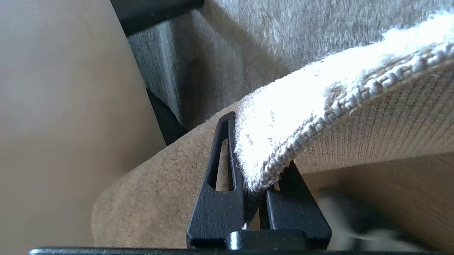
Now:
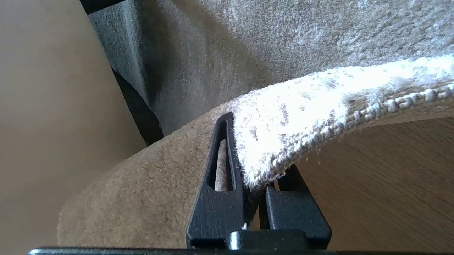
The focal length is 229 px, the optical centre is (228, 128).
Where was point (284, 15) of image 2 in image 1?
[334, 37]
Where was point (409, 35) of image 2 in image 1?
out of view
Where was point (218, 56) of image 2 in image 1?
[255, 78]
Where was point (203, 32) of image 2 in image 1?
[240, 53]
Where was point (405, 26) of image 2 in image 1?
out of view
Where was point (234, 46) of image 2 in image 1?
[274, 68]
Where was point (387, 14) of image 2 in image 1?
out of view
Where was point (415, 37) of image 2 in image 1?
out of view
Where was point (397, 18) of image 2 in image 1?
out of view
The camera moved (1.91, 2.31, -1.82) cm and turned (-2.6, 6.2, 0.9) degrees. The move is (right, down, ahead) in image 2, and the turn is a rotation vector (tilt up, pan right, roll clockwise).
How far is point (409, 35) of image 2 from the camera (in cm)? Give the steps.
Match in image 1: out of view, so can't triangulate
Depth ≈ 19.6 cm
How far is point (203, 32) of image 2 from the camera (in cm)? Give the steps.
Match in image 1: (240, 53)
Lens distortion: small
Corrected for the turn = (240, 53) rotated by (2.6, -6.2, -0.9) degrees = (214, 41)
Shift in x = 214 − 203 = 11 px
Pixels from centre = 214 − 228 = -14 px
Depth = (focal length × move right − pixels from centre × move ahead) ÷ shift = (229 × 1.91 − (-14) × (-1.82)) ÷ 11 = (437.39 − 25.48) ÷ 11 = 411.91 ÷ 11 = 37.4 cm
